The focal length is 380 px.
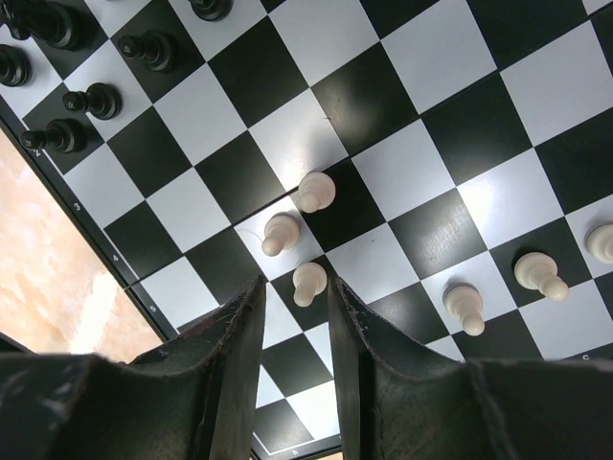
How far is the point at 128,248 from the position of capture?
191 mm

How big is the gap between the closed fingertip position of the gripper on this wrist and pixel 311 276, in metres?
0.02

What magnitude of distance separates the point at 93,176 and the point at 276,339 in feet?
0.40

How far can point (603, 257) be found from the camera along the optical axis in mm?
144

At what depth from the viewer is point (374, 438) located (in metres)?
0.06

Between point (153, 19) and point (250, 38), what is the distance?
0.137ft

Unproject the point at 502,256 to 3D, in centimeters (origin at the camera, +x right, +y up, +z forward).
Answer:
(8.4, -1.0, 15.9)

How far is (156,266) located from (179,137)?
68 millimetres

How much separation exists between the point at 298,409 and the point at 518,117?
177 millimetres

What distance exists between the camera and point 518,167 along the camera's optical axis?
0.481 ft

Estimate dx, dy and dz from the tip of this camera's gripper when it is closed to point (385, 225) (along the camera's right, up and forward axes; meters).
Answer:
(0.038, 0.023, 0.014)

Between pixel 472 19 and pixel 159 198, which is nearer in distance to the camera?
pixel 472 19

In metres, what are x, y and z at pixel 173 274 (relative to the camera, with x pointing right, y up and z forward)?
(-0.068, -0.021, 0.191)

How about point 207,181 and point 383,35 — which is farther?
point 207,181

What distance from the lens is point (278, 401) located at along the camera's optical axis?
0.21m

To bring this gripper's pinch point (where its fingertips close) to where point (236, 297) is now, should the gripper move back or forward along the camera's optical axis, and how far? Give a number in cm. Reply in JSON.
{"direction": "back", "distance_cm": 3.3}

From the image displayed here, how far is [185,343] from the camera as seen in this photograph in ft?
0.27

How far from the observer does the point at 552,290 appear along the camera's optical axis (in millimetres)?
138

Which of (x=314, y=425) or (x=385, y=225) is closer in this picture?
(x=385, y=225)

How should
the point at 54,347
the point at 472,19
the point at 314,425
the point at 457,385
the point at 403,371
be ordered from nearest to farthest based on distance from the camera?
1. the point at 457,385
2. the point at 403,371
3. the point at 472,19
4. the point at 314,425
5. the point at 54,347

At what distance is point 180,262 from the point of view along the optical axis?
188mm

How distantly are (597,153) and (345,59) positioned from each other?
102 millimetres

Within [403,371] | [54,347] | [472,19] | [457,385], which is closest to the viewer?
[457,385]

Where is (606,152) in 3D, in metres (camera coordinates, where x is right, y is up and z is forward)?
(0.113, 0.030, 0.140)

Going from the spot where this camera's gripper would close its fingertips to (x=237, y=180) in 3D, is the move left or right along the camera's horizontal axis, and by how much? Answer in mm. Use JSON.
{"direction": "left", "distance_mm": 27}

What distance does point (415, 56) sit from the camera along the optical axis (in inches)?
5.52

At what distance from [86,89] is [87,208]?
0.188 ft
